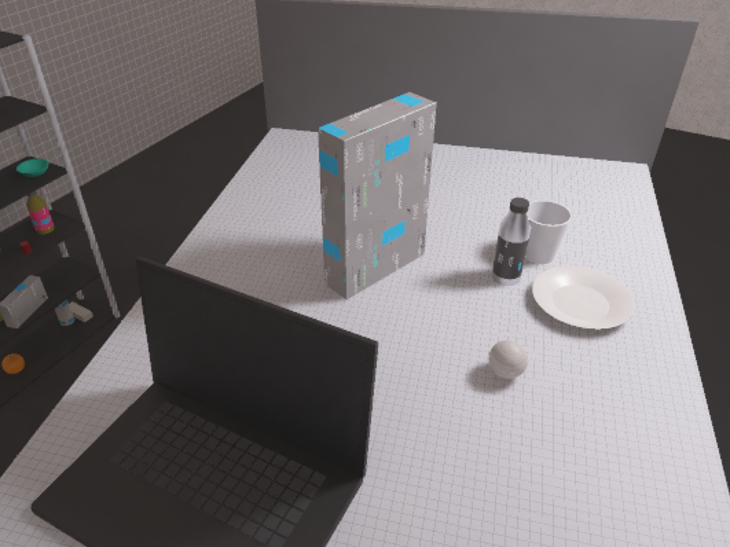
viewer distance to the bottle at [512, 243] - 105cm.
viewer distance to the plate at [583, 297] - 108cm.
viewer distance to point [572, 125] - 143cm.
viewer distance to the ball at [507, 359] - 90cm.
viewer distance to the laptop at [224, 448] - 82cm.
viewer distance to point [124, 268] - 265cm.
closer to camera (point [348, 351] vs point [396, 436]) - Point [348, 351].
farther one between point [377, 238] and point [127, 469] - Point [377, 238].
